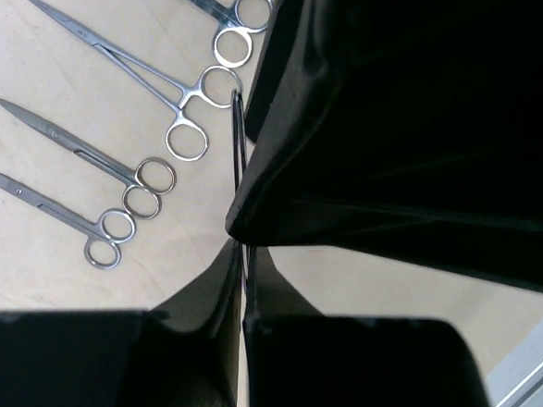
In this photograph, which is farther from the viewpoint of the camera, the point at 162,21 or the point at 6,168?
the point at 6,168

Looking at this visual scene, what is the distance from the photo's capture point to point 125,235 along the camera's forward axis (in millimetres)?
278

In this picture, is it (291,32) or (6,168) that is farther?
(6,168)

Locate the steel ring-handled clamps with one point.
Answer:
(187, 94)

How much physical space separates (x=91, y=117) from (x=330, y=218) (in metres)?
0.23

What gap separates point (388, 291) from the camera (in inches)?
11.54

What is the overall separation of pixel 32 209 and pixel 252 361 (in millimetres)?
298

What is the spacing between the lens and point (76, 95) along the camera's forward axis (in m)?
0.25

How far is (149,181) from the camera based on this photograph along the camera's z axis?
0.879 ft

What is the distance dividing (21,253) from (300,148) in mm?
299

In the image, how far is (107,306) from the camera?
11.47 inches

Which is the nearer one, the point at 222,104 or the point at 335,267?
the point at 222,104

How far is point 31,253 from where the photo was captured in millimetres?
279

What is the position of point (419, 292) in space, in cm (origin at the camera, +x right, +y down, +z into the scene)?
(11.9, 7.2, 29.4)

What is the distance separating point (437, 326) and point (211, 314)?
0.157ft

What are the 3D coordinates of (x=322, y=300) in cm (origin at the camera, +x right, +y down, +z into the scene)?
(4.1, 7.8, 29.4)

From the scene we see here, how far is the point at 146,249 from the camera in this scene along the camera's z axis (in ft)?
0.92

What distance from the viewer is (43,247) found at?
10.94 inches
